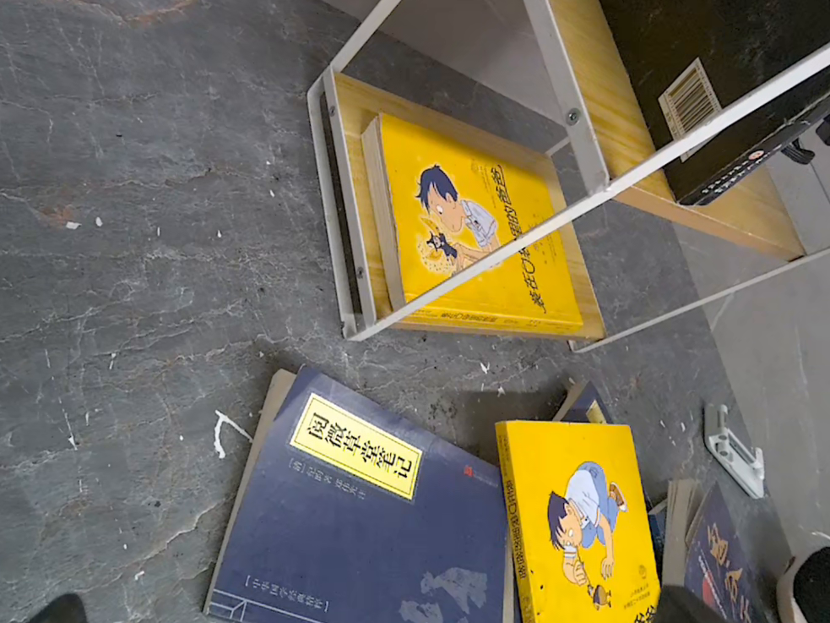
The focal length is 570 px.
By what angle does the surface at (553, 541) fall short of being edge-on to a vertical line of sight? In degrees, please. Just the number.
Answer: 85
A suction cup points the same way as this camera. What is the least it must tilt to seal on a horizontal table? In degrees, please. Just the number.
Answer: 48
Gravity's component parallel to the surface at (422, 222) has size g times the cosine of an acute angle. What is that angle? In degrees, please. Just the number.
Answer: 87
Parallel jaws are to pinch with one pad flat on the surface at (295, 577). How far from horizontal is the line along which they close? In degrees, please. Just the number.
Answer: 83
